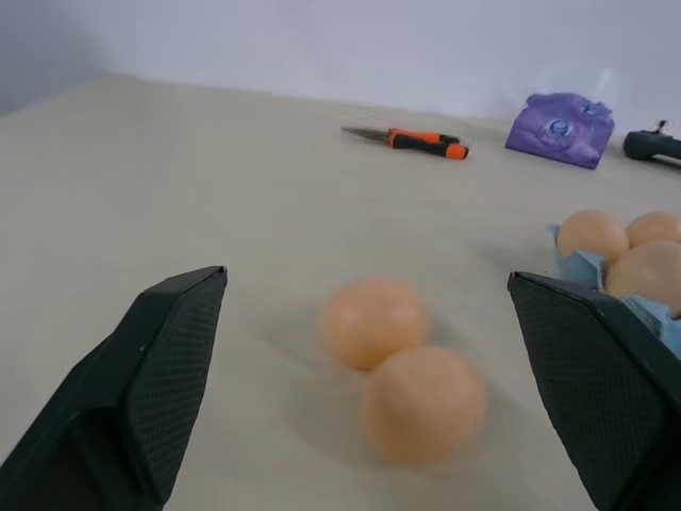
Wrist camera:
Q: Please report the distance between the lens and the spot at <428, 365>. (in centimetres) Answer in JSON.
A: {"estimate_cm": 14.1}
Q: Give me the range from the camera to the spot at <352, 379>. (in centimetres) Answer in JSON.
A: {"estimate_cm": 17.2}
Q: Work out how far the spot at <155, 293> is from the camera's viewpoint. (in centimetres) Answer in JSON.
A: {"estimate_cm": 7.8}
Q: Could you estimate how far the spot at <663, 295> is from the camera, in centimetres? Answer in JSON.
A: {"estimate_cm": 20.0}
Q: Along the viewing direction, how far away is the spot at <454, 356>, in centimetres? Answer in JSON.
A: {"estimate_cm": 14.9}
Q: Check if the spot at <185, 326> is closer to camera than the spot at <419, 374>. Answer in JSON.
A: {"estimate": true}
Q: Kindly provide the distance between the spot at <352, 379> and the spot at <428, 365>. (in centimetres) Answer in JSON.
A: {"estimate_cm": 4.2}
